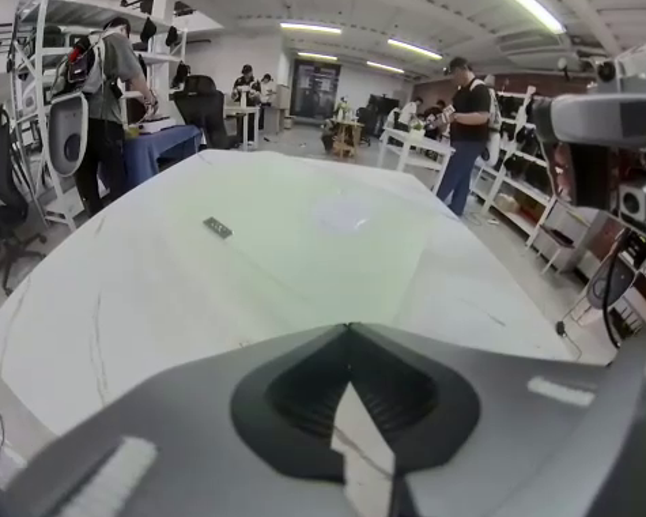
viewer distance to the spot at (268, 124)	4.49 m
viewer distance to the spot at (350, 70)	4.27 m
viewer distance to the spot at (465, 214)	2.37 m
